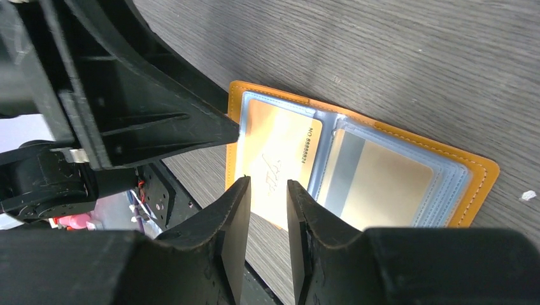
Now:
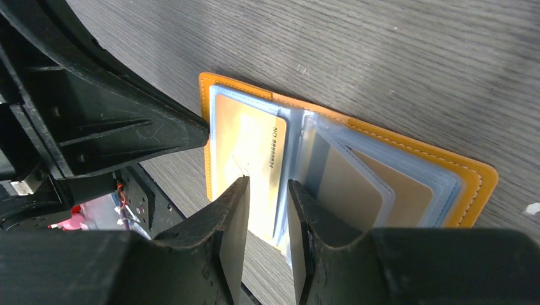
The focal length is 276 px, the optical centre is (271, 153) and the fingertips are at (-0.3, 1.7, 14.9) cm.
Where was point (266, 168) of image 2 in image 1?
[298, 164]
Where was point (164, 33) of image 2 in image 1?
[208, 44]
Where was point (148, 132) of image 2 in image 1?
[183, 126]
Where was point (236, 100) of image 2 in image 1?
[271, 104]
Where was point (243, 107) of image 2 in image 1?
[278, 110]
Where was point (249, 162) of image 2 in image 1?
[280, 159]
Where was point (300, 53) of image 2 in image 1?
[337, 67]
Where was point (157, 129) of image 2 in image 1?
[193, 124]
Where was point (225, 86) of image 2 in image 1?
[259, 93]
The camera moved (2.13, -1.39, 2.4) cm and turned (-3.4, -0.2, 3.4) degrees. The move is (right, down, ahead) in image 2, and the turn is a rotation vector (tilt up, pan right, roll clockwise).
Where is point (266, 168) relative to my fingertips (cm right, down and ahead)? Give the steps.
In image 1: (298, 164)
Lens distortion: small
Corrected for the turn = (298, 164) rotated by (3.4, 0.2, -3.4) degrees = (299, 146)
Parallax in x = 299 - 266 = 33 px
Pixels from centre = 299 - 271 = 28 px
Depth = (focal length * move right - pixels from centre * move ahead) / parallax = (276 * 2.13 - 28 * 2.4) / 33 = (587.88 - 67.2) / 33 = 520.68 / 33 = 15.8 cm
Right of the camera = (x - centre x) * depth / focal length = (266 - 271) * 15.8 / 276 = -0.3 cm
Down from the camera = (y - centre y) * depth / focal length = (168 - 153) * 15.8 / 276 = 0.9 cm
Offset = (right, down, depth) - fingertips = (-0.3, 0.9, 15.8) - (-0.3, 1.7, 14.9) = (0.0, -0.8, 0.9) cm
Between the fingers? maybe
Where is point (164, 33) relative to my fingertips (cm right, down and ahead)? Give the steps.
In image 1: (208, 44)
Lens distortion: small
Corrected for the turn = (208, 44) rotated by (3.4, 0.2, -3.4) degrees = (200, 29)
Parallax in x = 200 - 164 = 36 px
Pixels from centre = 200 - 271 = -71 px
Depth = (focal length * move right - pixels from centre * move ahead) / parallax = (276 * 2.13 - (-71) * 2.4) / 36 = (587.88 - (-170.4)) / 36 = 758.28 / 36 = 21.1 cm
Right of the camera ≈ -8.3 cm
Down from the camera ≈ -9.3 cm
Offset = (right, down, depth) - fingertips = (-8.3, -9.3, 21.1) - (-0.3, 1.7, 14.9) = (-8.0, -11.0, 6.2) cm
Between the fingers? no
